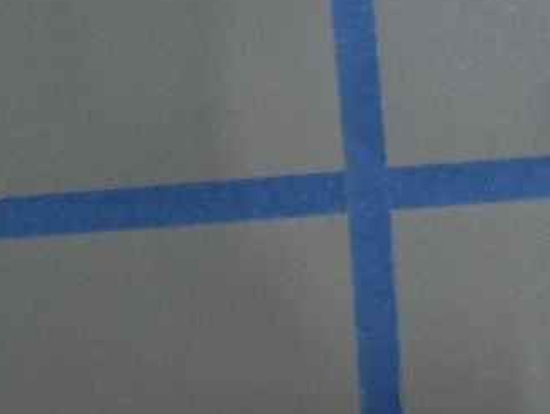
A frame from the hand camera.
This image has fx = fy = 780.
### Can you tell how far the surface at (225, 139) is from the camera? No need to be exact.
Its depth is about 193mm.

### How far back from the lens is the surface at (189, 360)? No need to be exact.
Estimated at 187mm.

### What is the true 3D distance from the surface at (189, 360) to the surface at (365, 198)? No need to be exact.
Close to 57mm.

